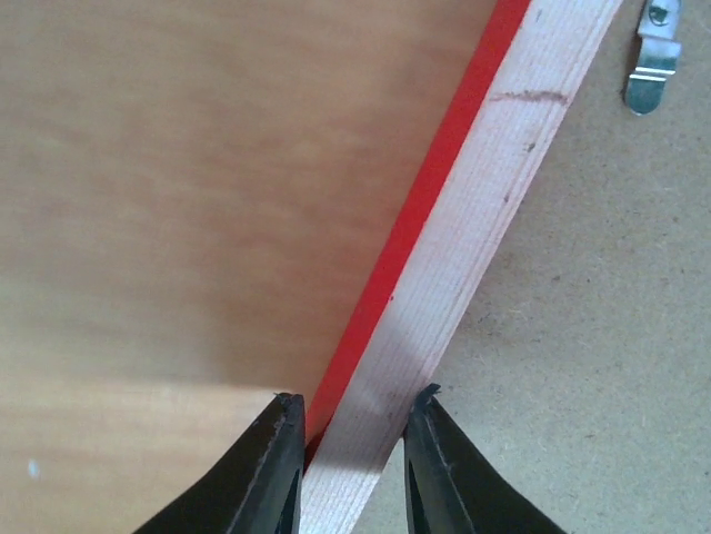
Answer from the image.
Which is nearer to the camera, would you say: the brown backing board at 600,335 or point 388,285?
Point 388,285 is in front.
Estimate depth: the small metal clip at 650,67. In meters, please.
0.099 meters, roughly.
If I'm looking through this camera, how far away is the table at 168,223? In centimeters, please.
It's about 9.5 centimeters away.
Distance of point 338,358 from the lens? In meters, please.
The depth is 0.101 meters.
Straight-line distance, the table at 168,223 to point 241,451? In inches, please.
About 2.1 inches.
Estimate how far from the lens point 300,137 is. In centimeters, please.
Depth: 9.4 centimeters.
